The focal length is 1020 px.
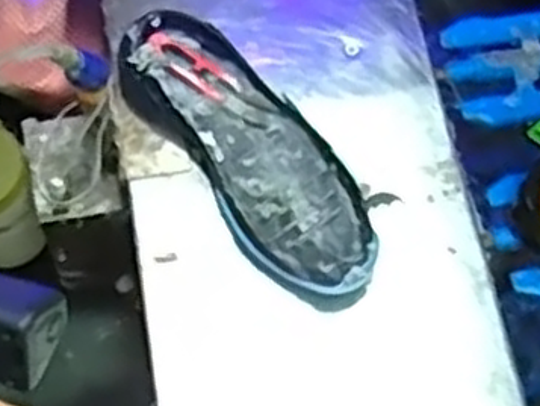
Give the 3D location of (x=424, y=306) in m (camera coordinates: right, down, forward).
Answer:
(0.106, 0.071, 0.708)

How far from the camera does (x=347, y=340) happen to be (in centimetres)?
71.3

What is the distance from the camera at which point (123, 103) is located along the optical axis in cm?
73.2

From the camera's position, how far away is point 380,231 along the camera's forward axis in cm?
71.8

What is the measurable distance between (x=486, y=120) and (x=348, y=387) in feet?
0.787

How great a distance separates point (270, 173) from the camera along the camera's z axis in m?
0.712

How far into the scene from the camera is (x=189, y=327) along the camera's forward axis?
0.700 metres

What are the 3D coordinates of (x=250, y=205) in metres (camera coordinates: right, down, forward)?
(-0.013, 0.001, 0.697)

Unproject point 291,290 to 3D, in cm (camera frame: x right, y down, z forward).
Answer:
(1.4, 5.8, 68.7)

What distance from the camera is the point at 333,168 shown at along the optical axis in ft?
2.366

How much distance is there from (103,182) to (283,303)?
6.58 inches

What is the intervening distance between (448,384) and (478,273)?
7.9cm

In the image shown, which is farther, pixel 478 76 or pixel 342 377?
pixel 478 76

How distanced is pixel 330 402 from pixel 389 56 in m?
0.261

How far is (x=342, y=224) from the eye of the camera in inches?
27.87

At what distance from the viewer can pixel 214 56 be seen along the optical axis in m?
0.734

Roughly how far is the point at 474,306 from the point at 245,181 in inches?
6.99

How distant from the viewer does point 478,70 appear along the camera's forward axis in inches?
31.80

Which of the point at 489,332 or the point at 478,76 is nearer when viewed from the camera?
the point at 489,332

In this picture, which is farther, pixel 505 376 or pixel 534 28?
pixel 534 28

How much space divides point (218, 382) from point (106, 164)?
0.599 feet
